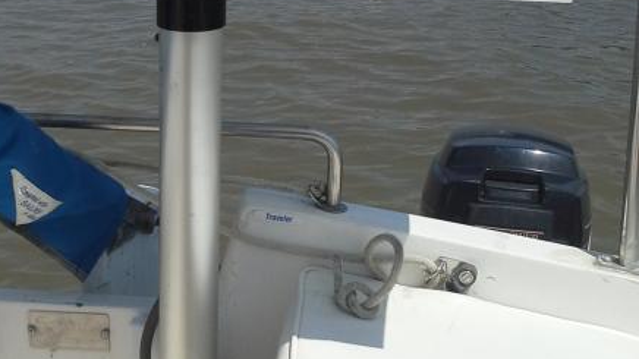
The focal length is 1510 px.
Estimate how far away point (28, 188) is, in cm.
218.9
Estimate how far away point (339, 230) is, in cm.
215.3
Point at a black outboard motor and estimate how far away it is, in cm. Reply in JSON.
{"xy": [510, 185], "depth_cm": 264.6}
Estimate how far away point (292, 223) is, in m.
2.182
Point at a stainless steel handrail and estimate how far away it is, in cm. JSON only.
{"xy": [227, 129], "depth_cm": 218.2}
